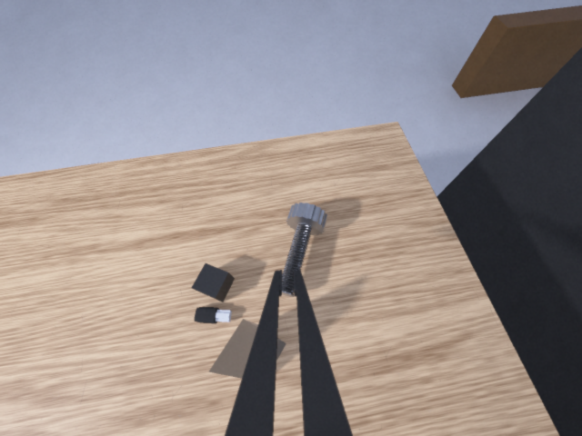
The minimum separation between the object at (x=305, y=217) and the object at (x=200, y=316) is 5.6 cm.
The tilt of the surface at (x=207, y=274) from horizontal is 0 degrees.
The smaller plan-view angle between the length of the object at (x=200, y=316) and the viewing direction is 84 degrees.
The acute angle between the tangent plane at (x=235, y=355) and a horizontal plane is 69 degrees.
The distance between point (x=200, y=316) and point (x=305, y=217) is 15.7 cm.
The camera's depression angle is 63 degrees.
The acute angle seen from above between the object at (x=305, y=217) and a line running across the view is 74 degrees.
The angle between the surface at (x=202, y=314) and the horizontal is 2 degrees.
